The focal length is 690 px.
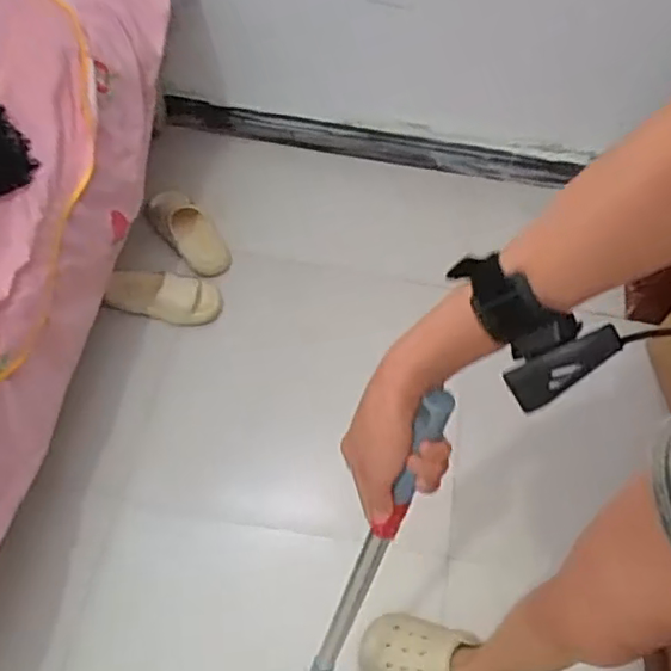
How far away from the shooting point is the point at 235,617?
4.771 ft

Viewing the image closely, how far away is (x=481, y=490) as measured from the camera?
54.74 inches

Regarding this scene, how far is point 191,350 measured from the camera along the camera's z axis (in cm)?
149.2

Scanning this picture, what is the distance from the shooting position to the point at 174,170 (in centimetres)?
162.3

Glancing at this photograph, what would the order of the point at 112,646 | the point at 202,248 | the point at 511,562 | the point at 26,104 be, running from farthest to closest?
the point at 202,248 > the point at 112,646 > the point at 511,562 > the point at 26,104

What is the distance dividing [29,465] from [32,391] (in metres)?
0.114

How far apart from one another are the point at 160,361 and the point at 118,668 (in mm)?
607

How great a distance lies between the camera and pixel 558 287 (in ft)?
1.258

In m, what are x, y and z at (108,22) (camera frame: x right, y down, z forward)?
(-0.405, -0.557, 1.230)

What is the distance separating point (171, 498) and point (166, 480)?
38 millimetres

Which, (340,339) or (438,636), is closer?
(438,636)

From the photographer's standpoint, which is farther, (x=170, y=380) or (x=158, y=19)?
(x=170, y=380)

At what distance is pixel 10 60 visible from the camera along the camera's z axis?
43.05 inches

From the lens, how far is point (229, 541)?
1.447 m

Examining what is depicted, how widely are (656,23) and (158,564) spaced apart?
147.4 cm

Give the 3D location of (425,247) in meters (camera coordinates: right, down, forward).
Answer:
(0.210, -0.205, 1.614)

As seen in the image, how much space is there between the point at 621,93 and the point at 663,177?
1372mm

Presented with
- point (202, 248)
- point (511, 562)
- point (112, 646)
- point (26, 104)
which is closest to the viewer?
point (26, 104)

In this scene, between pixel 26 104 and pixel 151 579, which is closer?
pixel 26 104

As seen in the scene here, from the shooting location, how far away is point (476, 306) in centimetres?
40.2

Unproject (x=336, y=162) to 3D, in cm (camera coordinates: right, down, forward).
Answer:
(0.2, -43.9, 175.8)

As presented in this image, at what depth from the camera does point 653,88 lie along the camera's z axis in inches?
59.64

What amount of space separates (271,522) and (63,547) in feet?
1.334
